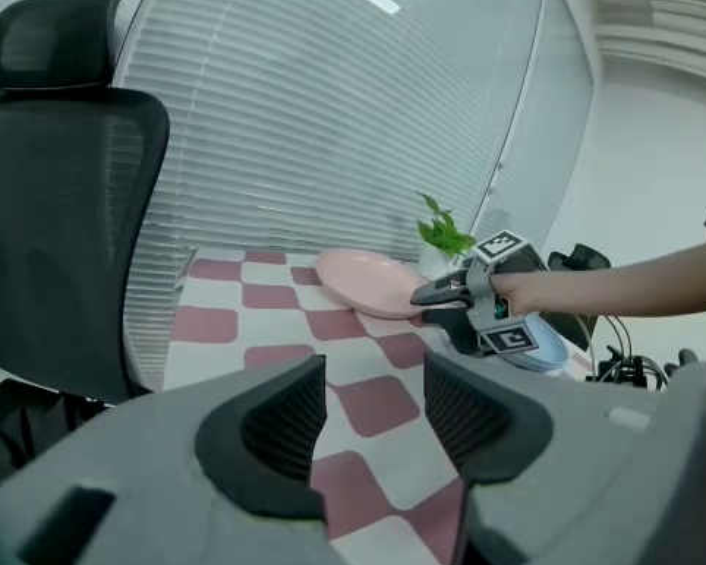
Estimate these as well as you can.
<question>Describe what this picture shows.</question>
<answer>A person's arm reaches in from the right with a marker-tagged gripper at a plate on a checkered table, with a plant, window blinds and a mesh-backed chair nearby.</answer>
<question>Which object, pixel (388, 227) or the pink plate at (366, 283), has more distance to the camera? Return JSON.</question>
<answer>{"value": "pixel (388, 227)"}</answer>
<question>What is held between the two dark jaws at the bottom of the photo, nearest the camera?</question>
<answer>Nothing is held between those jaws, which are open.</answer>
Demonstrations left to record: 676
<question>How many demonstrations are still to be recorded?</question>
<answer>676 demonstrations</answer>
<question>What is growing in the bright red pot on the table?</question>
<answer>The pot isn't red but white, and it holds a green leafy plant.</answer>
